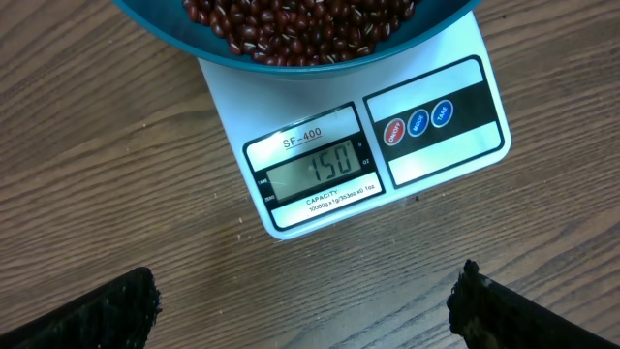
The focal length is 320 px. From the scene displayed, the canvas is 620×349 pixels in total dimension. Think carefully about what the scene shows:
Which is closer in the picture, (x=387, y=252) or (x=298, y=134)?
(x=298, y=134)

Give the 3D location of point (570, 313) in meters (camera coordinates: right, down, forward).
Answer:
(0.163, 0.087, 0.196)

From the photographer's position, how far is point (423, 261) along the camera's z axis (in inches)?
7.82

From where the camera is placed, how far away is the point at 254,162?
7.13 inches

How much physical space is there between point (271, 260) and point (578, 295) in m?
0.194

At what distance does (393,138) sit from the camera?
0.588 feet

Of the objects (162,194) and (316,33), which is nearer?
(316,33)

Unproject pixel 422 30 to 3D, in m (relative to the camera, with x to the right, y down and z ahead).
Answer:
(0.045, -0.058, 0.126)

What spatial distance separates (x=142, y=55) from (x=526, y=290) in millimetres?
287

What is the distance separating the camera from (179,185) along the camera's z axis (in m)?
0.203

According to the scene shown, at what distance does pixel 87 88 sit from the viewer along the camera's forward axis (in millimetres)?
204

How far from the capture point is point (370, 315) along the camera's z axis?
20.1cm

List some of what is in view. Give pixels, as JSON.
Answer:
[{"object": "bowl", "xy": [174, 35]}]

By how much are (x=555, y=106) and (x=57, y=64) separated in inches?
12.59

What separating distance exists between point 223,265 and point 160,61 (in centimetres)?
13.8

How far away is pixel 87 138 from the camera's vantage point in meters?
0.205

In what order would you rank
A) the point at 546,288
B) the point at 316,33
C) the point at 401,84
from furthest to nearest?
the point at 546,288, the point at 401,84, the point at 316,33

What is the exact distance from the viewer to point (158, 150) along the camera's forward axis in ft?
0.667
